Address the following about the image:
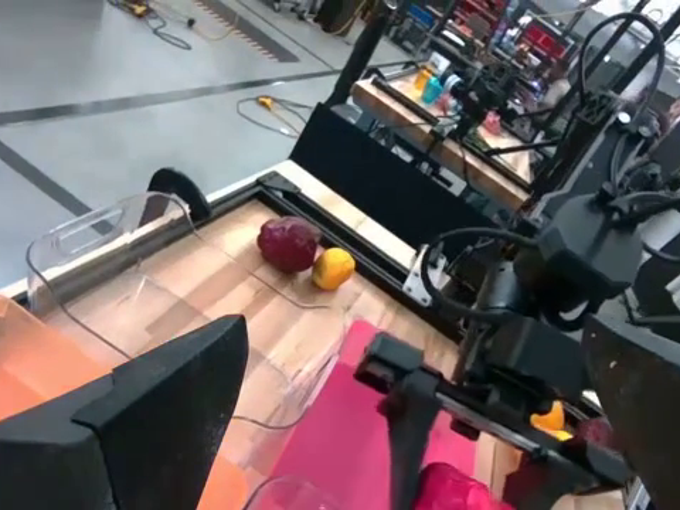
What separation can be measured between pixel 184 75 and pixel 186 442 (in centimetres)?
334.7

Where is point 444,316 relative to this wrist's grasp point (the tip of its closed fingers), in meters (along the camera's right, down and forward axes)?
(0.149, 0.079, 0.618)

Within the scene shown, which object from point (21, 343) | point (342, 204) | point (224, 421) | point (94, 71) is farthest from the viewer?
point (94, 71)

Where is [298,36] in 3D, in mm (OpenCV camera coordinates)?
(-453, -2421, 5132)

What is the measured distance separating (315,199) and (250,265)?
24.8cm

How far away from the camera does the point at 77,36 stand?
2.750 m

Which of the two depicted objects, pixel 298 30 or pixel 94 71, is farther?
pixel 298 30

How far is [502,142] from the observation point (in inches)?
80.36

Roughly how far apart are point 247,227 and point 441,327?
343 millimetres

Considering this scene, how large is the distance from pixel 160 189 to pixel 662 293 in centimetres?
424.5

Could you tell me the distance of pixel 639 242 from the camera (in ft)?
0.912

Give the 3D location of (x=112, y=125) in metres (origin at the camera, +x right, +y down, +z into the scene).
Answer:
(-1.074, -0.616, 2.269)

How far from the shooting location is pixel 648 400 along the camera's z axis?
80 mm

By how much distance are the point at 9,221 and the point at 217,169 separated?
101.1 centimetres

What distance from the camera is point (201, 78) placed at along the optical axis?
315.2cm

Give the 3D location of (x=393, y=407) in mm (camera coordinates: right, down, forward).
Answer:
(35, 99, 295)

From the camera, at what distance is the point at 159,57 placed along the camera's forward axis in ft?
10.062

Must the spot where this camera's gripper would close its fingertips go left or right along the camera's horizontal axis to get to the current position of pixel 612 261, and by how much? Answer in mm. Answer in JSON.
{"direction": "right", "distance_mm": 147}

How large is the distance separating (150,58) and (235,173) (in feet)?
3.761

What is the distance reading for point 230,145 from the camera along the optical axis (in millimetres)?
2677

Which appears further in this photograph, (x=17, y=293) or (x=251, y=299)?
(x=251, y=299)

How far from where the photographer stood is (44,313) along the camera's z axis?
435 mm

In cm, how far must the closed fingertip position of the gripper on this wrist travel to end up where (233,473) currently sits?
29.8

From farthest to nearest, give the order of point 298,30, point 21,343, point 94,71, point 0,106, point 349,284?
1. point 298,30
2. point 94,71
3. point 0,106
4. point 349,284
5. point 21,343

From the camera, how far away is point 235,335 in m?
0.101

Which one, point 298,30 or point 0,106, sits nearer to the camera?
point 0,106

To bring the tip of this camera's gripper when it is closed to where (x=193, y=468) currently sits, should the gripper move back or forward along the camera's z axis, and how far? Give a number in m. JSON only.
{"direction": "back", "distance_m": 0.024}
